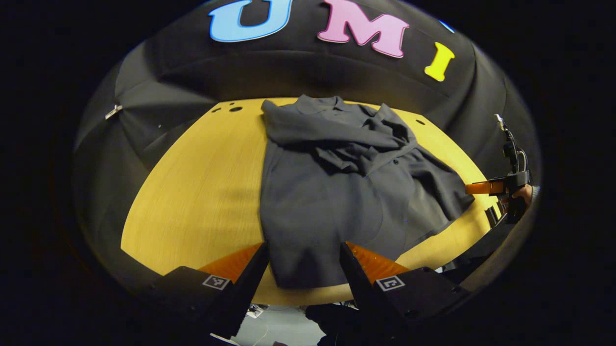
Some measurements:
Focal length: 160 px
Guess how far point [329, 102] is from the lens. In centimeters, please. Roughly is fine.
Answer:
The depth is 61 centimeters.
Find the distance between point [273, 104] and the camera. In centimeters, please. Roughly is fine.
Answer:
Around 39 centimeters.
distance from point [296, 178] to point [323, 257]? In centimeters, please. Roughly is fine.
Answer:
They're about 15 centimeters apart.
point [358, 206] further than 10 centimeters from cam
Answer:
yes
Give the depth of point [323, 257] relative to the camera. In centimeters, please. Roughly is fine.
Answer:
Estimated at 17 centimeters.
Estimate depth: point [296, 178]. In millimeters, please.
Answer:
Around 271 millimeters.
